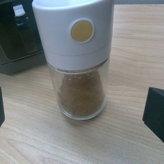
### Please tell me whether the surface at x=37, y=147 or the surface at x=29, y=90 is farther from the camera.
the surface at x=29, y=90

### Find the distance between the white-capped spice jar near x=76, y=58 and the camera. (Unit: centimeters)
10.7 cm

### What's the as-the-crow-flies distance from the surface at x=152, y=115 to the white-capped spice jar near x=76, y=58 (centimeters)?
6.0 cm

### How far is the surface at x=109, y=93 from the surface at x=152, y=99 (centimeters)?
11.4 cm

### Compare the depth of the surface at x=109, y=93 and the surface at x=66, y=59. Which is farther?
the surface at x=109, y=93

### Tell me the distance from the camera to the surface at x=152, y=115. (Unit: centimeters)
9.3 cm

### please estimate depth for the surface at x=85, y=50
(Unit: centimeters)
10.4 cm

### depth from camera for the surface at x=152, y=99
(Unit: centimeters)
9.2 cm

